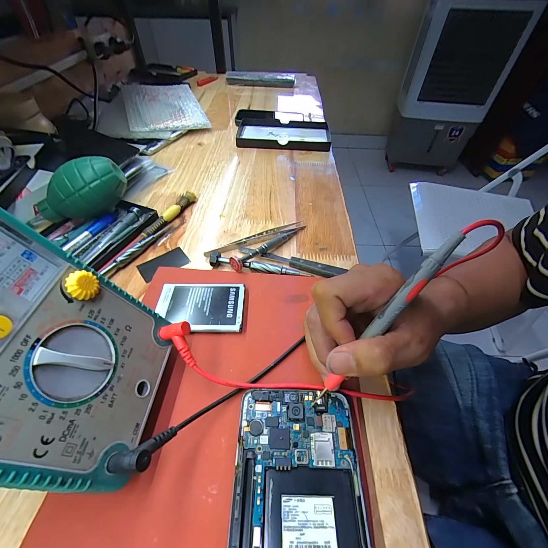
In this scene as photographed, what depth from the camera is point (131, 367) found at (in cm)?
16.9

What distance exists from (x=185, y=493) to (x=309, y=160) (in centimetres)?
47.0

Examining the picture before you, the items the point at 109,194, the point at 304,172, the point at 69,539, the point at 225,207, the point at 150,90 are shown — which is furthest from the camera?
the point at 150,90

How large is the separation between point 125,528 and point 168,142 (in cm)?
53.7

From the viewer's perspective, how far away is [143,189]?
1.288 ft

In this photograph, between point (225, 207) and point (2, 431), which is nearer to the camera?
point (2, 431)

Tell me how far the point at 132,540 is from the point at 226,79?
94.9cm

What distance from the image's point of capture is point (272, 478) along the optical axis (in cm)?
16.4

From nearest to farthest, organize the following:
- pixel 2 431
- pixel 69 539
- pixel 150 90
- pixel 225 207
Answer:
pixel 2 431, pixel 69 539, pixel 225 207, pixel 150 90

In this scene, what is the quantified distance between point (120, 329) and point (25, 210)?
10.23 inches

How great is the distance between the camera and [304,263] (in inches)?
11.36

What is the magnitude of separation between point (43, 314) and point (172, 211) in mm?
229

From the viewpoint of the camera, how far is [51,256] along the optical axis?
148mm

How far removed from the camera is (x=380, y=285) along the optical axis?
0.17 meters

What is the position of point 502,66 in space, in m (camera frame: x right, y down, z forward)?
(1.325, -1.202, 1.535)

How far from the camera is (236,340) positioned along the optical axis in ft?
0.75

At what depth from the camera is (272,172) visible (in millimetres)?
438

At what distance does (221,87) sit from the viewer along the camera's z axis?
2.475ft

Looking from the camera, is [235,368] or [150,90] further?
[150,90]

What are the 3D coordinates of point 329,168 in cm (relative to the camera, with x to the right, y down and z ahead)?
(9.6, -18.2, 45.6)

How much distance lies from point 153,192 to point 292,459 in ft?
1.23

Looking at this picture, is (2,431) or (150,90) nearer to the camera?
(2,431)

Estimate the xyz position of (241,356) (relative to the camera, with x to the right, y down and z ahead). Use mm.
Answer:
(-27, 69, 220)
